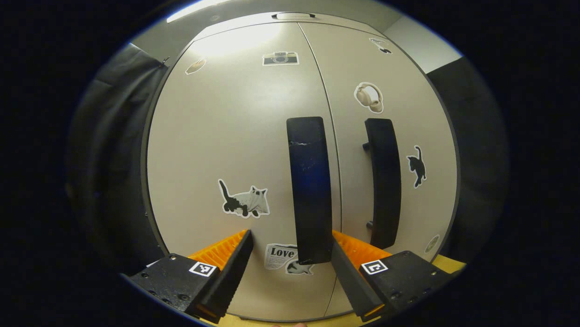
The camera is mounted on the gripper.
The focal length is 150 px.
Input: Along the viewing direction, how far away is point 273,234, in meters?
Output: Approximately 0.138 m.
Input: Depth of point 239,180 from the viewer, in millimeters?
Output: Approximately 143 mm.
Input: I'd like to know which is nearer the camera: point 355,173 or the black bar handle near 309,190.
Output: The black bar handle near 309,190.
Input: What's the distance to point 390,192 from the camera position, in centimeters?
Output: Approximately 11.2 cm.
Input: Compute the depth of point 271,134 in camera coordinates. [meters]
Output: Approximately 0.147 m.
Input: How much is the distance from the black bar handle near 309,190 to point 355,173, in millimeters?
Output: Approximately 69 mm.
